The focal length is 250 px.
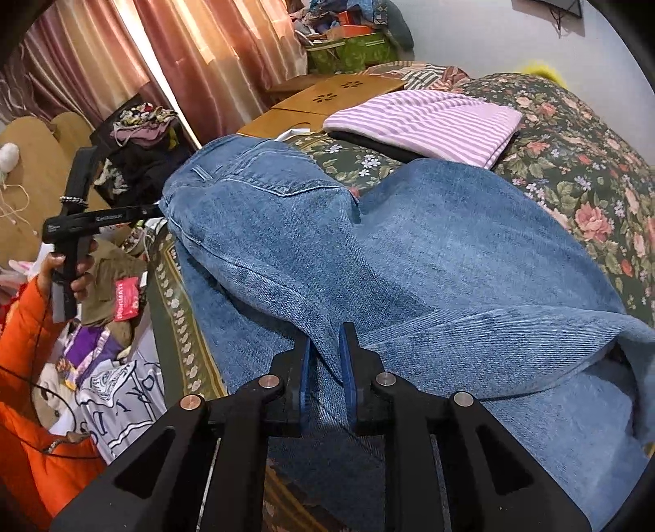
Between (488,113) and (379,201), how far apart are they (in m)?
0.32

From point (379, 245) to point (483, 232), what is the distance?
0.08 metres

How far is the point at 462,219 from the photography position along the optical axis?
0.16 metres

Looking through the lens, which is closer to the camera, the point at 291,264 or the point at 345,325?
the point at 345,325

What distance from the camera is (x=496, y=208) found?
6.03 inches

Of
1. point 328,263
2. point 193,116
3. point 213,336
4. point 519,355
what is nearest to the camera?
point 519,355

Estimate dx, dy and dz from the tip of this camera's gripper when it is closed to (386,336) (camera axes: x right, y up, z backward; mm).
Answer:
(30, 6, 15)

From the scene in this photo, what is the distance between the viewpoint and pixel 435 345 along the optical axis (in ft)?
0.34

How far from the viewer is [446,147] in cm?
25.9

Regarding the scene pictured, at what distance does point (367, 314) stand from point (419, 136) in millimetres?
284

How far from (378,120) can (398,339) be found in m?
0.35

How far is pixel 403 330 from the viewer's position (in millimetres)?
114

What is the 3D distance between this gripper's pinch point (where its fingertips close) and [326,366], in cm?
2.1

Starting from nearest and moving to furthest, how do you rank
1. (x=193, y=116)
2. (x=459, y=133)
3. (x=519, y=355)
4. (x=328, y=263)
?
(x=519, y=355) → (x=328, y=263) → (x=459, y=133) → (x=193, y=116)

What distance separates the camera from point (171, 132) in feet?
3.28

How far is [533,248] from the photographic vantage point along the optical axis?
131mm

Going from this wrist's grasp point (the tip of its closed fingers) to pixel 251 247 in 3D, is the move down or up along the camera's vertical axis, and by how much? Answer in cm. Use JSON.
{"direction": "up", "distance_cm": 5.2}

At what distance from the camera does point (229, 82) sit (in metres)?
1.15

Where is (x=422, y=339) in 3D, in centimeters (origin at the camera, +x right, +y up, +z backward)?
(4.7, -3.1, -10.7)

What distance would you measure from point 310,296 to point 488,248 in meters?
0.12

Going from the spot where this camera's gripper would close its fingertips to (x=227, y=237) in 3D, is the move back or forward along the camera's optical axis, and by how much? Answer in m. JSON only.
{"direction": "forward", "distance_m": 0.031}

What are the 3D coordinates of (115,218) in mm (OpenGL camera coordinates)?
(-218, 57, -199)

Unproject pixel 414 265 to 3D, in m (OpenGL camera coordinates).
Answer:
(0.054, 0.004, -0.139)

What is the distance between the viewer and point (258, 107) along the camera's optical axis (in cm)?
135.3

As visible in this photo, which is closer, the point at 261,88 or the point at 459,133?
the point at 459,133

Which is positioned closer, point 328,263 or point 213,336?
point 328,263

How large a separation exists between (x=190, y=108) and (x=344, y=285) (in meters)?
1.65
